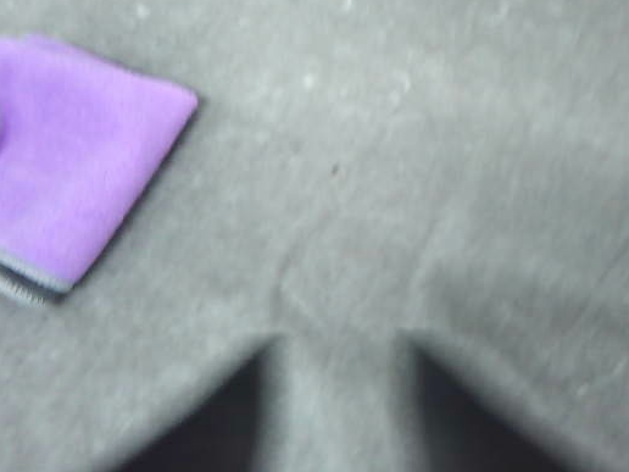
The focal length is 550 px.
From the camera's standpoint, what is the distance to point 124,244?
0.29 meters

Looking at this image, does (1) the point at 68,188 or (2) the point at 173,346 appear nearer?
(2) the point at 173,346

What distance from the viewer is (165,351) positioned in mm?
264

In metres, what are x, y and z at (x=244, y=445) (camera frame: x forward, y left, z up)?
(0.081, 0.010, -0.030)

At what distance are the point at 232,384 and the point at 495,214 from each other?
0.16 meters

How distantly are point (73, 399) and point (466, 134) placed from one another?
224 millimetres

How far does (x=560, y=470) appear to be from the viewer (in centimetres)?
7.1

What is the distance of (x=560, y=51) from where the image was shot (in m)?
0.26

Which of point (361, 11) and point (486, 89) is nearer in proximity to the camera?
point (486, 89)

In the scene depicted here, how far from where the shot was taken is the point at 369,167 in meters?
0.27

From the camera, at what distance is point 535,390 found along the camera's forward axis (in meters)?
0.22

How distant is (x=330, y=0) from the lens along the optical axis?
309 millimetres

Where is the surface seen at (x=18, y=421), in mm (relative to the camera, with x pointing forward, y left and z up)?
(272, 140, -88)

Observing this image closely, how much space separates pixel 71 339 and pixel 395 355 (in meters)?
0.22

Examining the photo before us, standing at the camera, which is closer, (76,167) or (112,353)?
(112,353)

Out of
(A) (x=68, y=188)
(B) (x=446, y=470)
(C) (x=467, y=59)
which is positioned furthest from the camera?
(A) (x=68, y=188)

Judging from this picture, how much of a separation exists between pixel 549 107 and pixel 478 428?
8.36 inches

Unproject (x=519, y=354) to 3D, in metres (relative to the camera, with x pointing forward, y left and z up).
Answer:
(0.224, -0.084, -0.048)

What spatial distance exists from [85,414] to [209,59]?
196mm

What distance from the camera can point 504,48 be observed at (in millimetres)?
271

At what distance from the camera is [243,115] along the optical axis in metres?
0.30

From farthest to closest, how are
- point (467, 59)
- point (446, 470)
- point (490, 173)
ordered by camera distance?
point (467, 59) > point (490, 173) > point (446, 470)
